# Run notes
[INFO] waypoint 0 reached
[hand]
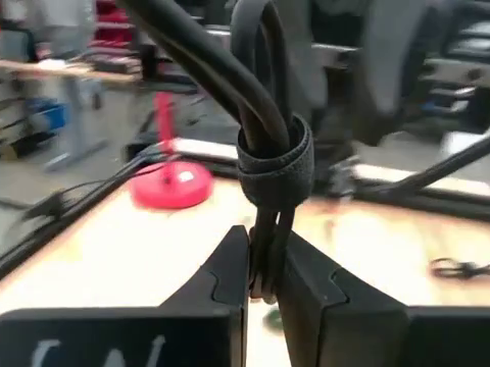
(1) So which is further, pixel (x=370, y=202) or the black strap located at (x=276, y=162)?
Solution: pixel (x=370, y=202)
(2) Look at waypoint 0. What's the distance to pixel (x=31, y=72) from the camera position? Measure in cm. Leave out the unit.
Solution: 215.2
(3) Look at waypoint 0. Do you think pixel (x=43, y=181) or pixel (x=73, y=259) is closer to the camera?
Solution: pixel (x=73, y=259)
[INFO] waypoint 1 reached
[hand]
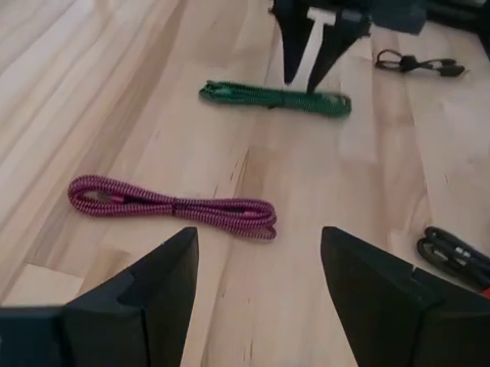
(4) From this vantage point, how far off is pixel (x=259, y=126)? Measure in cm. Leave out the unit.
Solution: 34.5
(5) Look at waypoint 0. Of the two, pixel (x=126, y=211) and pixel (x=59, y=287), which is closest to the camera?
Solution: pixel (x=59, y=287)
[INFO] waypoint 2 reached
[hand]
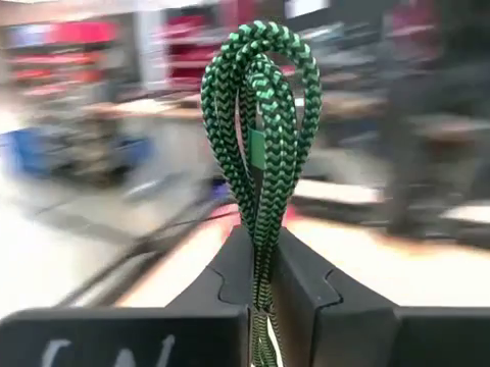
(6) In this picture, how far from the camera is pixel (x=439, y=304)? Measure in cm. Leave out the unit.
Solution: 45.4
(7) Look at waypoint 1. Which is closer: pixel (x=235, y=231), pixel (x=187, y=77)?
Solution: pixel (x=235, y=231)
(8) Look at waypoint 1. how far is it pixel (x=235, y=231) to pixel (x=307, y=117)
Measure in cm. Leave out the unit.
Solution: 16.6
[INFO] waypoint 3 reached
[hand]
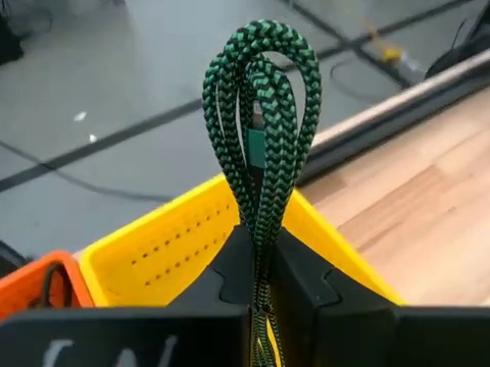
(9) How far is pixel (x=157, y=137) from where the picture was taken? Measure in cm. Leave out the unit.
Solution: 143.4
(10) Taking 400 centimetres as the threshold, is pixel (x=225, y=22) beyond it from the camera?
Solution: No
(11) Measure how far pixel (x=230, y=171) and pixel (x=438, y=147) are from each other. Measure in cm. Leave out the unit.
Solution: 27.0
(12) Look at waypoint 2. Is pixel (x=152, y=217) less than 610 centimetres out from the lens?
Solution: Yes
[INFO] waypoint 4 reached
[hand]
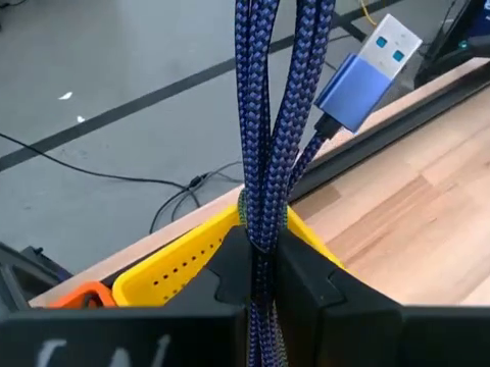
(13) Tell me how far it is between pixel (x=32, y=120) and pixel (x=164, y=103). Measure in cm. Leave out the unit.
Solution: 57.5
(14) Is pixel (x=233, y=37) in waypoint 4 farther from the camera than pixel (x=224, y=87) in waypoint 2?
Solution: Yes
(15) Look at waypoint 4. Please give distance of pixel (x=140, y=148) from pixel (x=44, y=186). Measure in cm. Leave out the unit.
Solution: 39.0
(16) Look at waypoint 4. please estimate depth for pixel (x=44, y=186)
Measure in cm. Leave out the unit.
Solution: 123.4
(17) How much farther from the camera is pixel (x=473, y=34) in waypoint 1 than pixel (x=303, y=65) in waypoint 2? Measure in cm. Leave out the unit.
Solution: 48.4
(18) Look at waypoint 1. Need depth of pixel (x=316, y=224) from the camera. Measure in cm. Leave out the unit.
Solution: 28.9
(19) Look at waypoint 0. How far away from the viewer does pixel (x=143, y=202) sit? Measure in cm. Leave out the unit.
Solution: 56.6
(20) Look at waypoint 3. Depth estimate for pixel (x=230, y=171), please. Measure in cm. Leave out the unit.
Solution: 9.1
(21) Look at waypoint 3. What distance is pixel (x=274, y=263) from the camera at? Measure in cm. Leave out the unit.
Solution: 8.9
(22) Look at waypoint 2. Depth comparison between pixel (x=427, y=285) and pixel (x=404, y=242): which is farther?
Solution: pixel (x=404, y=242)
